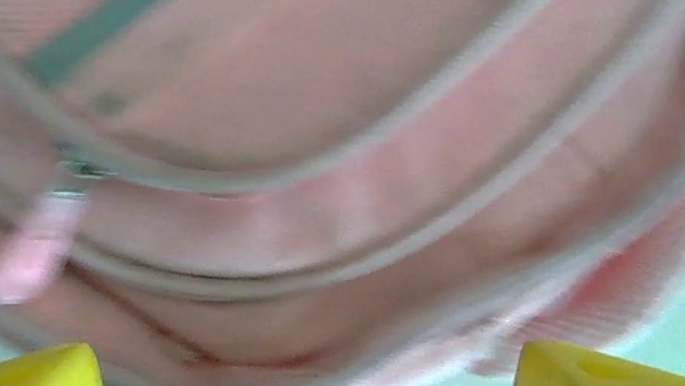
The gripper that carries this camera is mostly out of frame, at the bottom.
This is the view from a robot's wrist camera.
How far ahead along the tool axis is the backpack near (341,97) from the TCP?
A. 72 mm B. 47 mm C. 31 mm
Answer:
A
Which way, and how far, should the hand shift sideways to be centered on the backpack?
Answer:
9 mm to the right.
